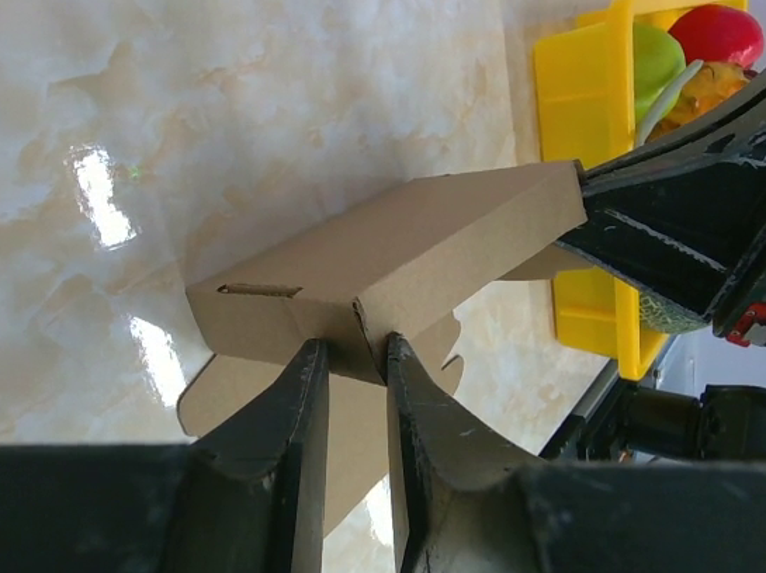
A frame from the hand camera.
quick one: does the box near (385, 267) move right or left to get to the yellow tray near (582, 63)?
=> right
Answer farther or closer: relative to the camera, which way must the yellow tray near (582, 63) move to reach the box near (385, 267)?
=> closer
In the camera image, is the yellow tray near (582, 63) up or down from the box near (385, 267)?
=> up
